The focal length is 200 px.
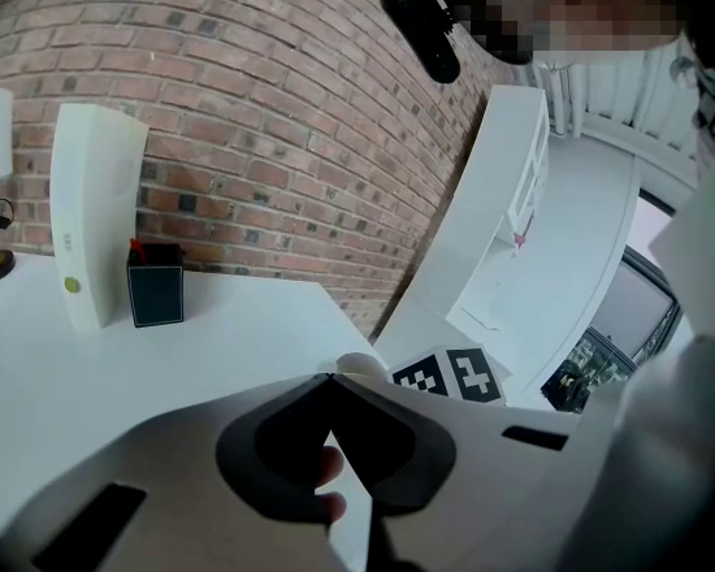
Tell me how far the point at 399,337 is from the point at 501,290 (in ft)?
2.979

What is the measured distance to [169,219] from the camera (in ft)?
1.049

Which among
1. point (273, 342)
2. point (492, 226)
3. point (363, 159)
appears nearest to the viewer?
point (273, 342)

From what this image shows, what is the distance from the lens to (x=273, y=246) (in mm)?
529

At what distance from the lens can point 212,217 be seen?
385 millimetres

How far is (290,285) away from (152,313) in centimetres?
38.1

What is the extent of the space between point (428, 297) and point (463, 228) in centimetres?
34.9

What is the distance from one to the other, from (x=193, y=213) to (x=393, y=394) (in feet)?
1.735

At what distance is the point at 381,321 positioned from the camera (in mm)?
1181

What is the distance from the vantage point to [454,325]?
82.5 centimetres

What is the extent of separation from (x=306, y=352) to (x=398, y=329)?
0.737 metres

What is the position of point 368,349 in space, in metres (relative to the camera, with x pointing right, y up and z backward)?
(0.028, -0.151, -0.460)

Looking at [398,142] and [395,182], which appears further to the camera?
[395,182]

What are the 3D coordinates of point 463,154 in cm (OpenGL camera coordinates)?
(54.6, 64.7, -81.4)

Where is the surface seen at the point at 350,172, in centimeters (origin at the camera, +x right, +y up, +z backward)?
(-1.6, 34.7, -54.3)

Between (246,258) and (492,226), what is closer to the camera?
(246,258)

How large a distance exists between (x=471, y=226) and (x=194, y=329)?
0.981 meters

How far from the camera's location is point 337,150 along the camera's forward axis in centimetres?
48.0

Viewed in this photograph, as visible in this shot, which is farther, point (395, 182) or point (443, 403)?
point (395, 182)

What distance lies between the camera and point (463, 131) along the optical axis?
73.1 centimetres

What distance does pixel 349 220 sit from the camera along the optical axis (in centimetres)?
64.0

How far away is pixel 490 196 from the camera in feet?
2.313

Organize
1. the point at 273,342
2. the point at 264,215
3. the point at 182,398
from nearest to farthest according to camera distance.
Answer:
the point at 182,398, the point at 273,342, the point at 264,215
